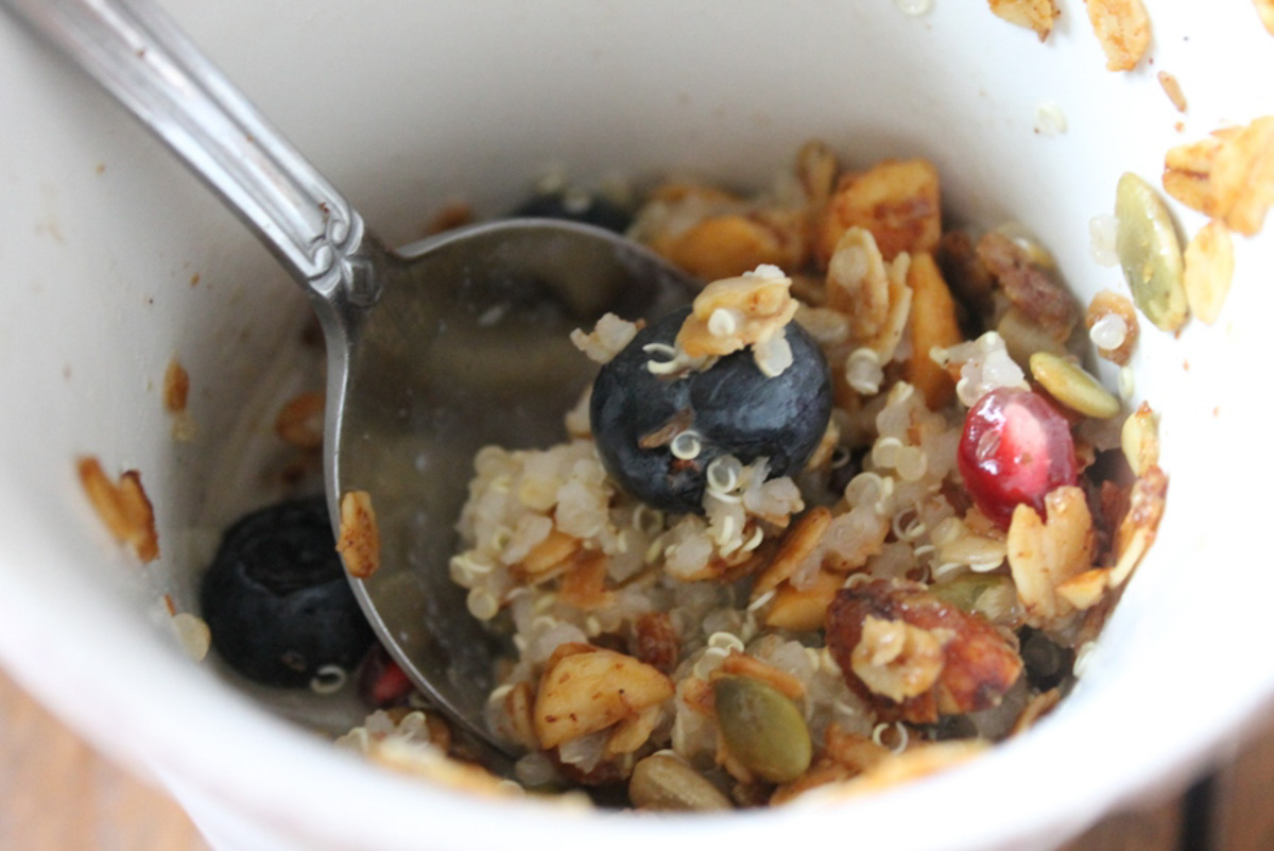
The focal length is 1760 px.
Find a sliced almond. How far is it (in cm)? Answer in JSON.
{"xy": [594, 695], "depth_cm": 11.4}
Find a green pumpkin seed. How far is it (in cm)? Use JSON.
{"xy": [1149, 253], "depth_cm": 11.2}
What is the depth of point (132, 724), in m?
0.085
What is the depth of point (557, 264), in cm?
13.7
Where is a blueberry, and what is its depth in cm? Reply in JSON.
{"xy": [705, 413], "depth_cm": 11.5}
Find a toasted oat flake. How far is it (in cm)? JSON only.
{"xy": [740, 316], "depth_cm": 11.4}
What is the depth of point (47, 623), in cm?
8.7
